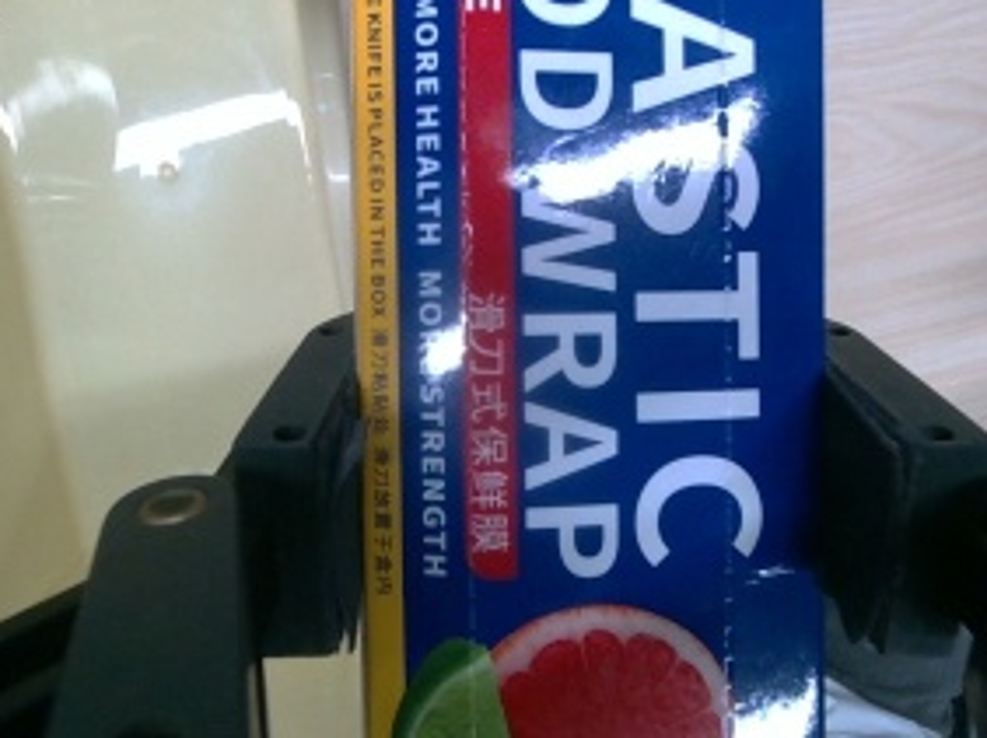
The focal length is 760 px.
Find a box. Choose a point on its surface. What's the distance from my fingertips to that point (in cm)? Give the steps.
Where the fingertips would meet: at (565, 369), depth ≈ 11.4 cm
Box: at (589, 103), depth ≈ 8.4 cm
Ahead = object depth - fingertip depth = 8.4 - 11.4 = -3.0 cm
Right of the fingertips ≈ 0.0 cm
Down from the fingertips ≈ -3.1 cm
Straight-line distance = √(ahead² + right² + down²) = √((-3.0)² + 0.0² + (-3.1)²) = 4.3 cm
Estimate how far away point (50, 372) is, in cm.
33.9
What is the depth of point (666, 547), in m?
0.085
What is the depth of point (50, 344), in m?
0.338
